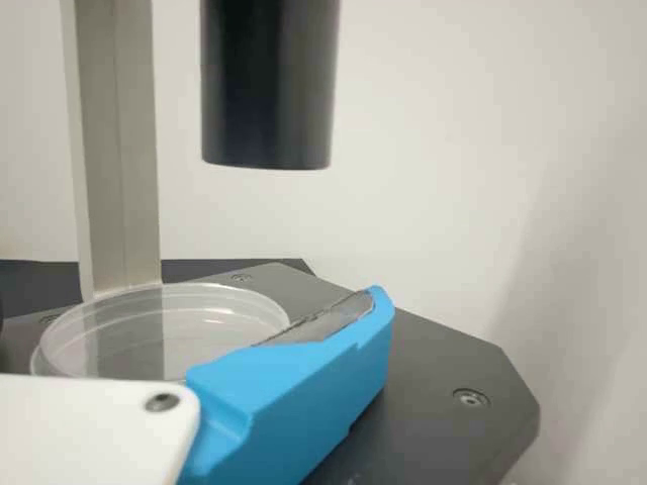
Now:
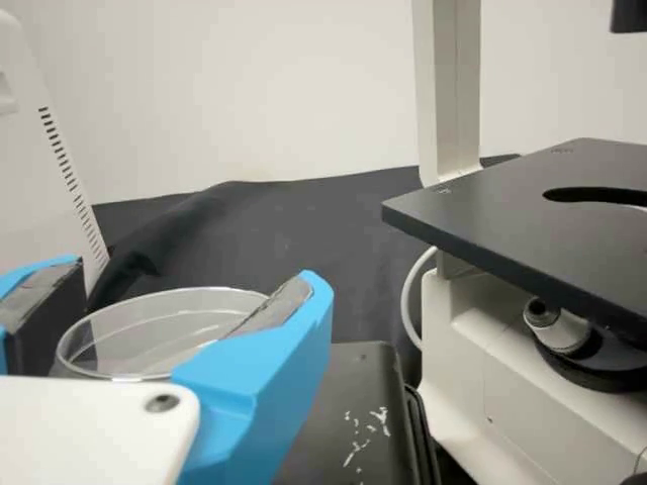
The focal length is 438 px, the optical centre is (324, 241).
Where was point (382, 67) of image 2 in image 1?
[173, 85]
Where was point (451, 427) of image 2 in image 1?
out of view
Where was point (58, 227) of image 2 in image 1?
out of view
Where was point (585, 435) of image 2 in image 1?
out of view
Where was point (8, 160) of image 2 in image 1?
out of view
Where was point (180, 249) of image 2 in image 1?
out of view
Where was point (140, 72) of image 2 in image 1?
out of view
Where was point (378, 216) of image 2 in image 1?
hidden
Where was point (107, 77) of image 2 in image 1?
out of view
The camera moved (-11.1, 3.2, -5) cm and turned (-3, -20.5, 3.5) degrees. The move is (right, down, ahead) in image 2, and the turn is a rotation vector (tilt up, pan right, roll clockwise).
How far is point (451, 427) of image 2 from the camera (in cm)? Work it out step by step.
In image 1: out of view, so can't triangulate
Depth by eye ≈ 30.4 cm
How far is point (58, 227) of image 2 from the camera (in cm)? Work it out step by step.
In image 1: out of view, so can't triangulate
Depth by eye ≈ 49.4 cm
